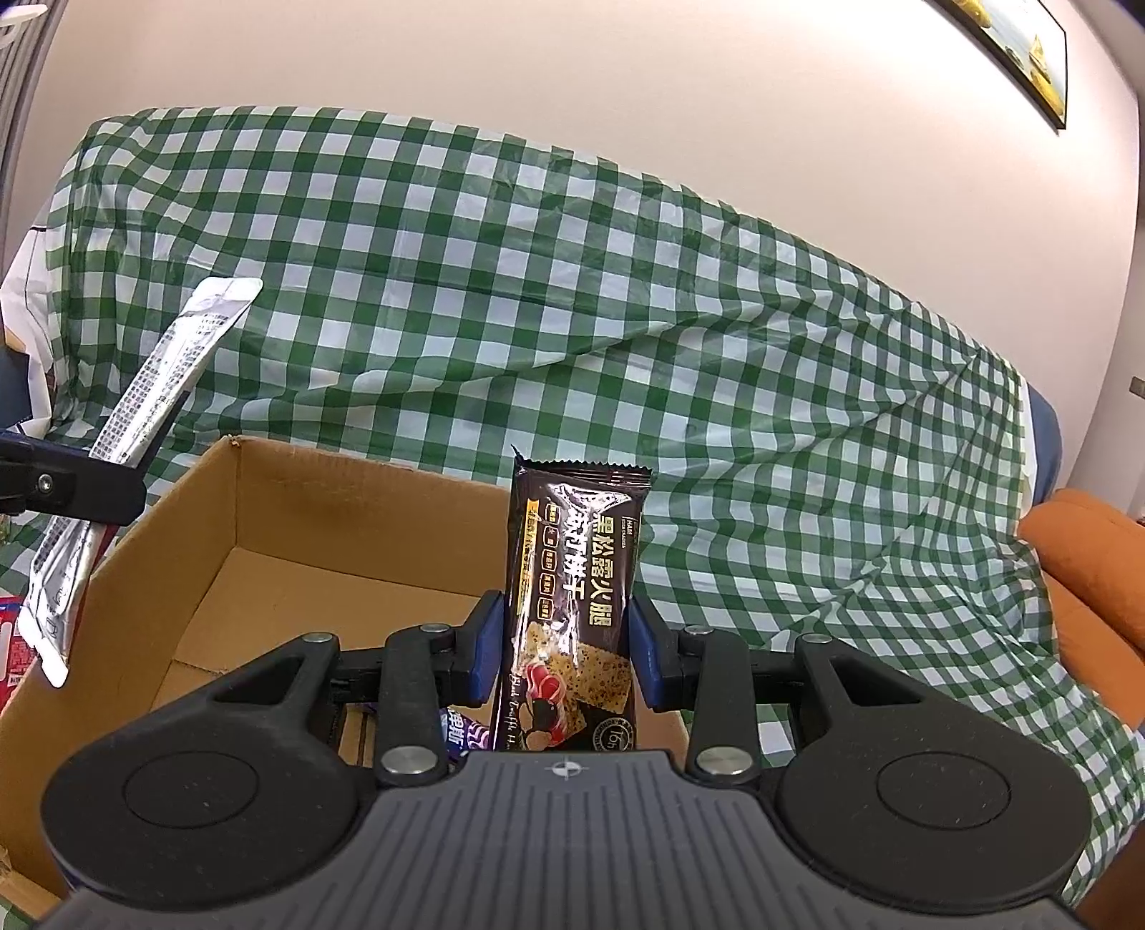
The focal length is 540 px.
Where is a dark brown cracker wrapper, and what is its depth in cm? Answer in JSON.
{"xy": [573, 573], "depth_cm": 13.8}
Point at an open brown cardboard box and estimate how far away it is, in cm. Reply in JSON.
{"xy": [237, 544], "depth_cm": 37.9}
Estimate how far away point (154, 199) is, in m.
0.434
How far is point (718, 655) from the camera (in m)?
0.088
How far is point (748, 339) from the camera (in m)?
0.654
